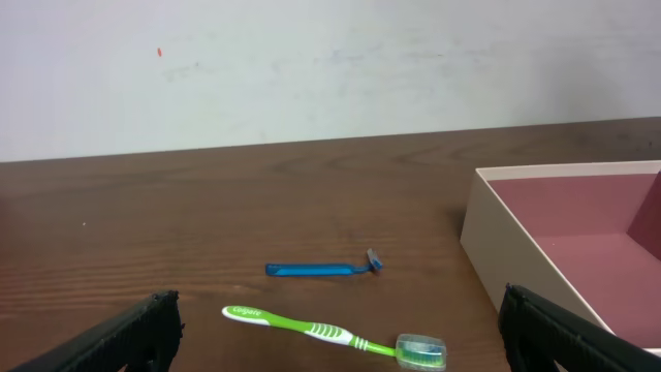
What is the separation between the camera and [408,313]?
292mm

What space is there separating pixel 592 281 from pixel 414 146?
1.078 ft

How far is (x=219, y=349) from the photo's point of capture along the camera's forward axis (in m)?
0.268

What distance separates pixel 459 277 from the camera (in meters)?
0.326

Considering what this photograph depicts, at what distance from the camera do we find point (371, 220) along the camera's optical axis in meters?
0.407

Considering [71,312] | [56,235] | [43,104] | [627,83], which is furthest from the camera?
[627,83]

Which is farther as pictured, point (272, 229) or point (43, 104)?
point (43, 104)

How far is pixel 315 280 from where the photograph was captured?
32.8 centimetres

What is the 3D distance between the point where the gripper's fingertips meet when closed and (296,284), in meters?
0.239

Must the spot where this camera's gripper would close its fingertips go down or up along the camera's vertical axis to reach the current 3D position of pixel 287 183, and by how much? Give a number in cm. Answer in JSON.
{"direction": "up", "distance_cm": 3.9}

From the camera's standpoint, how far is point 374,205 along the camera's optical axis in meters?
0.435

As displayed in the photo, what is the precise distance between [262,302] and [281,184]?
0.695ft

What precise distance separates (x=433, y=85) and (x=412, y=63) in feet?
0.183

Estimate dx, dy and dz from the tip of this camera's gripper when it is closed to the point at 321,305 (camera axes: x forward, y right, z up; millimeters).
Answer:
(207, -9, -73)

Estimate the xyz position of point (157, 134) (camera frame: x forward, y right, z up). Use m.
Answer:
(0.578, -0.304, 0.090)

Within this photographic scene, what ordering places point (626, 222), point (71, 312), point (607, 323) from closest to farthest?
point (607, 323)
point (71, 312)
point (626, 222)

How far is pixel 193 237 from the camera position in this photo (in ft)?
1.280

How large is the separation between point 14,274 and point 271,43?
430 mm

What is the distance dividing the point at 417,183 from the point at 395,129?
17.5cm

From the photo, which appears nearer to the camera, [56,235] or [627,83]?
[56,235]

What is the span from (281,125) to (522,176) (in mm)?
395

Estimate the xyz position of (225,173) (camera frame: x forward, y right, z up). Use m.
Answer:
(0.521, -0.166, 0.021)

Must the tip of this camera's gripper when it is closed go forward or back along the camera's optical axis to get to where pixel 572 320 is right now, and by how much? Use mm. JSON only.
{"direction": "back", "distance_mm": 28}

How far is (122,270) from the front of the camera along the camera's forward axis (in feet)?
1.139

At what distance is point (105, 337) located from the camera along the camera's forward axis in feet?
0.211

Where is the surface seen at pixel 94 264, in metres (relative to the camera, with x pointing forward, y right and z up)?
(0.356, -0.256, -0.083)

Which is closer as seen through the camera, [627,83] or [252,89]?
[252,89]
